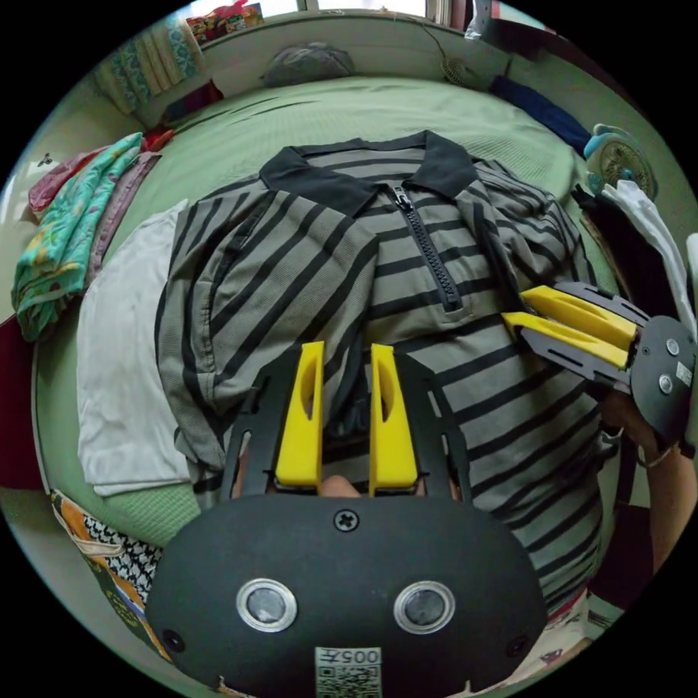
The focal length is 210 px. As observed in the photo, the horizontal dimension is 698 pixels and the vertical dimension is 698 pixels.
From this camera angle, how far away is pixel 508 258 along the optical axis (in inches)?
7.12

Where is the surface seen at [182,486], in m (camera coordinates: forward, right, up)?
(0.163, -0.188, -0.152)

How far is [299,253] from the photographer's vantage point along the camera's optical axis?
19.5 centimetres

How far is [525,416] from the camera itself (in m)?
0.16

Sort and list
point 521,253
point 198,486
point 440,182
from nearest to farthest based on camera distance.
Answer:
1. point 198,486
2. point 521,253
3. point 440,182

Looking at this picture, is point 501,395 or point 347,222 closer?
point 501,395

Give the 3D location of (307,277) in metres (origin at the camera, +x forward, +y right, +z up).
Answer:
(0.191, -0.038, 0.066)

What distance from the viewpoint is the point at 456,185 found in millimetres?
209

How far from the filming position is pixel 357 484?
16.3 centimetres

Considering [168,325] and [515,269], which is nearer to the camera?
[168,325]

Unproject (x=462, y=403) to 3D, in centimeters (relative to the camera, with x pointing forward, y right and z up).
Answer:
(17.0, 10.1, -4.7)

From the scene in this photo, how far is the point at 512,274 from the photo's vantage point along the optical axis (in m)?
0.18

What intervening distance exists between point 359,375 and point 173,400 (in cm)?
16.6

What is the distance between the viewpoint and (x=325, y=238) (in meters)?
0.20

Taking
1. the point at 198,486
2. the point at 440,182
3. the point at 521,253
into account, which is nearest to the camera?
the point at 198,486

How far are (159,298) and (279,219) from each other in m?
0.15

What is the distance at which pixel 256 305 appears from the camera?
0.598 ft

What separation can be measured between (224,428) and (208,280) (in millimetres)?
142

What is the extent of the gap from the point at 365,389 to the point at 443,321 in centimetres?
9.2

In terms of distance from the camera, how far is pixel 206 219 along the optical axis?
20.2 cm

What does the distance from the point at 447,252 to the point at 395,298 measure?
8.0 centimetres

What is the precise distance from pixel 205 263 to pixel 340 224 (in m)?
0.14
